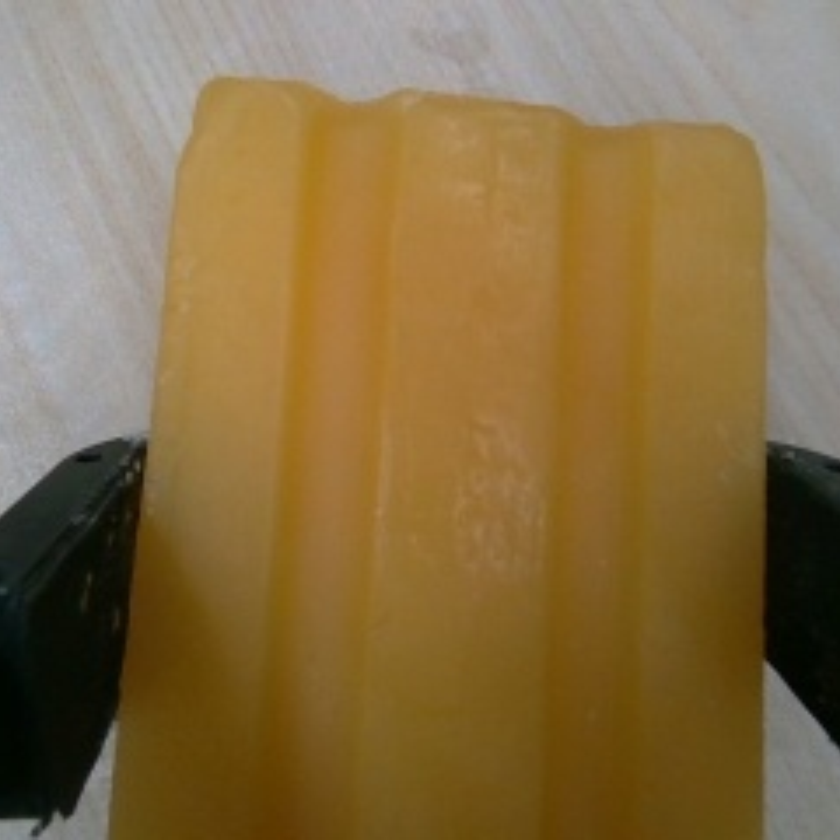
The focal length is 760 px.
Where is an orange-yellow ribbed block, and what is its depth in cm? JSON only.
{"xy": [442, 649], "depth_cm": 7.4}
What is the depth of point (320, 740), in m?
0.073
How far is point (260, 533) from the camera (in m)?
0.076
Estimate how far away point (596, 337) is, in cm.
8.0
